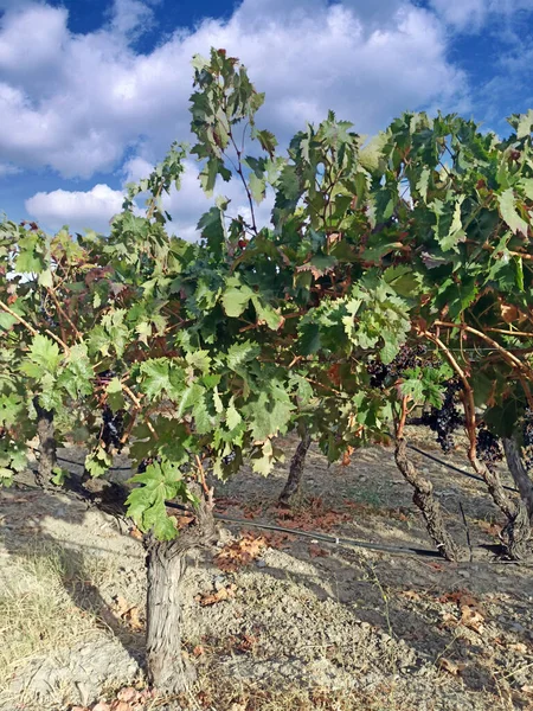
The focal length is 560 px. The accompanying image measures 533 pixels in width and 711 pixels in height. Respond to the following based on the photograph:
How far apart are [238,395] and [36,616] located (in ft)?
10.4

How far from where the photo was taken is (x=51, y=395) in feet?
8.26

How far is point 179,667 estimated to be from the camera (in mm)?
3771

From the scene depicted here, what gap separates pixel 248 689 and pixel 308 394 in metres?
2.22

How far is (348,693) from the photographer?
3.65m

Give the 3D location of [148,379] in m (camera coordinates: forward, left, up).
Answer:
(2.26, 0.47, -0.10)

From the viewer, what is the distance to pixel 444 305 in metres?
2.19

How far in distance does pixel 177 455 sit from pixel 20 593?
9.98 ft

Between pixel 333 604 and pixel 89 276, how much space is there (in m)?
3.42

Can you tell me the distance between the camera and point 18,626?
440cm

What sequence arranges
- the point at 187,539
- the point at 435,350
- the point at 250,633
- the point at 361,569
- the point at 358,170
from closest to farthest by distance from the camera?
the point at 358,170 → the point at 435,350 → the point at 187,539 → the point at 250,633 → the point at 361,569

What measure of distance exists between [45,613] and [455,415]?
4016mm

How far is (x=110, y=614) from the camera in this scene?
477cm

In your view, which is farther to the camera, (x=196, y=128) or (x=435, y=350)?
(x=435, y=350)

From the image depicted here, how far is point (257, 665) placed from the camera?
13.1 ft

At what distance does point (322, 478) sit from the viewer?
8.87 meters

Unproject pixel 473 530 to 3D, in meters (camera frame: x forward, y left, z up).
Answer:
(6.80, -2.49, -2.11)

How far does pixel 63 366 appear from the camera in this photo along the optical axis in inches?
103

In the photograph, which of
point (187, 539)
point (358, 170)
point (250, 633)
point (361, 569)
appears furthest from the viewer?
point (361, 569)

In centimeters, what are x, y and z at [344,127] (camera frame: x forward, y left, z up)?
(192, -26, 78)

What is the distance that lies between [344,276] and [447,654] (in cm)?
332

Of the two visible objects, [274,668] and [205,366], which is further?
[274,668]

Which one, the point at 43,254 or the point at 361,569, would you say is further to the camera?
the point at 361,569
